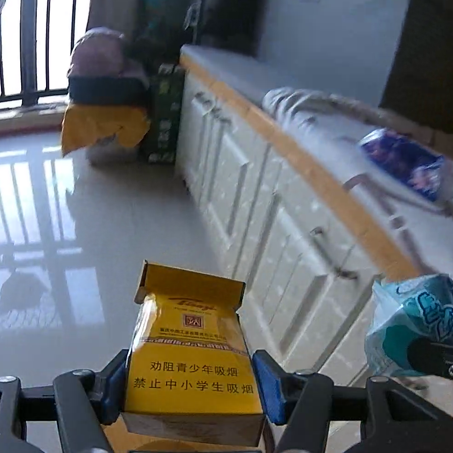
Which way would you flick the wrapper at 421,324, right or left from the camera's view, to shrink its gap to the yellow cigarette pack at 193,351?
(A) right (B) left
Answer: (B) left
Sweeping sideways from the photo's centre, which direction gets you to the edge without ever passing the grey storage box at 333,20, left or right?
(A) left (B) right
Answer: (A) left
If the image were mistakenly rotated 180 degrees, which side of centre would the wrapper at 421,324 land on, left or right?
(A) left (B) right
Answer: (A) left
